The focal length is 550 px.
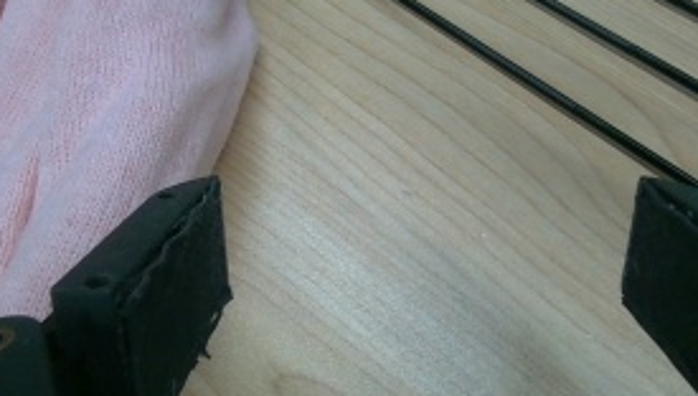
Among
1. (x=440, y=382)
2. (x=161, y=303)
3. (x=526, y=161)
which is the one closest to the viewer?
(x=161, y=303)

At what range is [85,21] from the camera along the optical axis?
0.137m

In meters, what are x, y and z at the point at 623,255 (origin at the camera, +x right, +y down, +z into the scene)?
(0.074, 0.015, 0.144)

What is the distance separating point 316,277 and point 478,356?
0.046 m

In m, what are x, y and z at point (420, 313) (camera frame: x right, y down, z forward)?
(0.018, 0.029, 0.141)

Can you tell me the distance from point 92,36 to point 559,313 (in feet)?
0.443

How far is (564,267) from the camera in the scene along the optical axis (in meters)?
0.144

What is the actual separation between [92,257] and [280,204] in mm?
88

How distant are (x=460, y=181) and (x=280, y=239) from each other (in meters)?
0.054

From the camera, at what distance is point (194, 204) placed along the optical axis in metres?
0.088

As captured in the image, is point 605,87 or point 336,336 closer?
point 336,336

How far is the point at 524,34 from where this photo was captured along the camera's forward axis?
181 mm

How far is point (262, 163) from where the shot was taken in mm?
165

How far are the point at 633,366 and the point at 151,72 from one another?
0.137 m

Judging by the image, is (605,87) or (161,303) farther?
(605,87)

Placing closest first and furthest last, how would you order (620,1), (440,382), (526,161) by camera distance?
(440,382)
(526,161)
(620,1)

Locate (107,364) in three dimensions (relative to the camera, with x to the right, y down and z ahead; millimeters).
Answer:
(-28, 19, 66)

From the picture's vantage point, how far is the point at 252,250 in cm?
15.2

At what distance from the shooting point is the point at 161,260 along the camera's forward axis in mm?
74

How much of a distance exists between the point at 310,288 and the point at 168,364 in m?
0.072

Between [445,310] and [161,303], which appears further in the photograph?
[445,310]

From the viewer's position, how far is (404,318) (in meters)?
0.141

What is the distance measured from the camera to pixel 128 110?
0.131m
